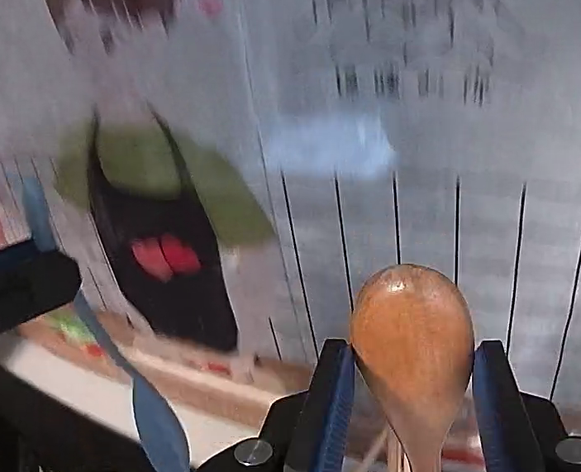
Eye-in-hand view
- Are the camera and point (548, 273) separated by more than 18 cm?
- Yep
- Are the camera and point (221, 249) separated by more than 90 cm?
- Nope
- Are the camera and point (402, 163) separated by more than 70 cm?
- Nope
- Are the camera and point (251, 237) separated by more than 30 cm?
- Yep
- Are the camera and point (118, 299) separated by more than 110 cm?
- Nope
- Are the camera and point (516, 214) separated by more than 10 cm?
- Yep
